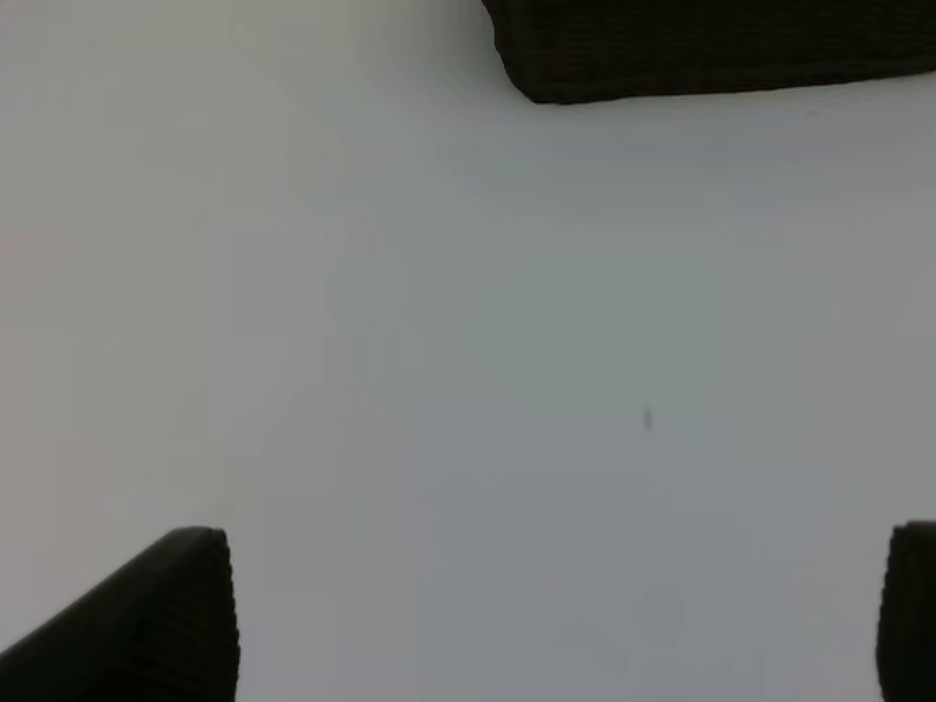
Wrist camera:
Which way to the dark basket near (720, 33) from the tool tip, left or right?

right

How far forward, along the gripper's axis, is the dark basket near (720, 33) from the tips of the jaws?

about 394mm

